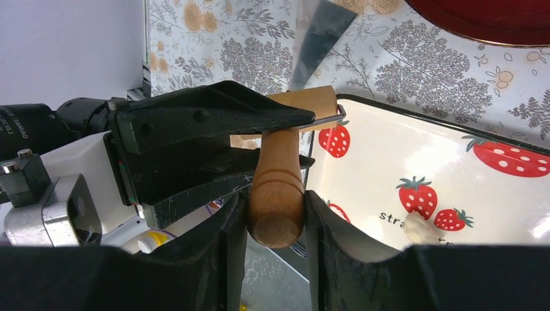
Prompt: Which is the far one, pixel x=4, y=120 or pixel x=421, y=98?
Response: pixel x=421, y=98

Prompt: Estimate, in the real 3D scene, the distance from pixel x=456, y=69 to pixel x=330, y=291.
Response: 0.298 metres

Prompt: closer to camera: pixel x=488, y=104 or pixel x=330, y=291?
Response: pixel x=330, y=291

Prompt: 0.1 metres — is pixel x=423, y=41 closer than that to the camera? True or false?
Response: false

